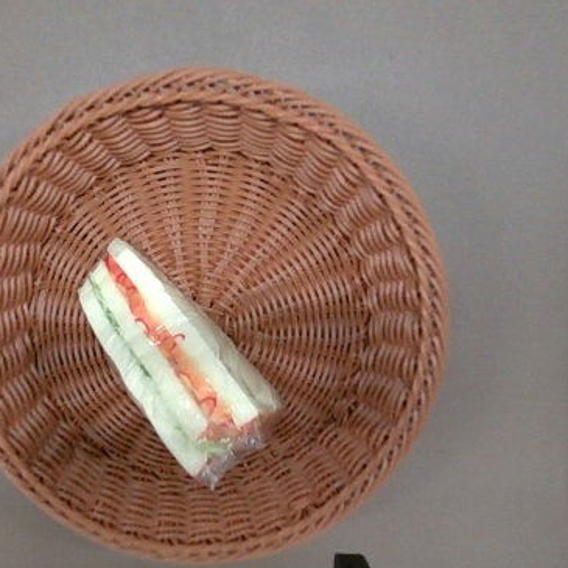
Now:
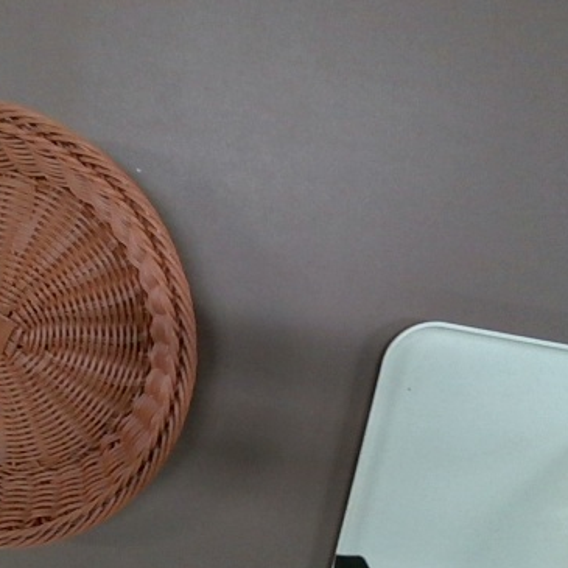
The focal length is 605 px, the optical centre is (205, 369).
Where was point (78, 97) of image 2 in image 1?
[220, 53]
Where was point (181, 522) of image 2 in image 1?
[428, 470]
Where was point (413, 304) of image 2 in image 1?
out of view
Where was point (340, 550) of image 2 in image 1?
out of view
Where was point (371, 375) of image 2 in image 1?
out of view
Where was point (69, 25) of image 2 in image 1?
out of view
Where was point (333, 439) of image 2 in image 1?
out of view
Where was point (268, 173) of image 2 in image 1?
[441, 74]
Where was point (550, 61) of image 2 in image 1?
out of view
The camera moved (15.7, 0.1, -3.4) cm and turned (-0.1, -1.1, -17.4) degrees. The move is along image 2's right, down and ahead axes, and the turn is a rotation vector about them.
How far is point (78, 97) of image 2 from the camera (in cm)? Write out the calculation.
Match in image 1: (220, 53)
Lens distortion: small
With the camera's turn undone = (220, 53) rotated by (0.1, 1.1, 17.4) degrees = (326, 72)
Disparity in x = 326 − 78 = 248 px
Pixels from centre = 326 − 205 = 121 px
Depth = (focal length × move right − pixels from centre × move ahead) ÷ disparity = (605 × 15.7 − 121 × (-3.4)) ÷ 248 = (9498.5 − (-411.4)) ÷ 248 = 9909.9 ÷ 248 = 40.0 cm
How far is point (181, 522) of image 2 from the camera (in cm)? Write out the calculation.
Match in image 1: (428, 470)
Lens distortion: small
With the camera's turn undone = (428, 470) rotated by (0.1, 1.1, 17.4) degrees = (400, 534)
Disparity in x = 400 − 181 = 219 px
Pixels from centre = 400 − 205 = 195 px
Depth = (focal length × move right − pixels from centre × move ahead) ÷ disparity = (605 × 15.7 − 195 × (-3.4)) ÷ 219 = (9498.5 − (-663)) ÷ 219 = 10161.5 ÷ 219 = 46.4 cm
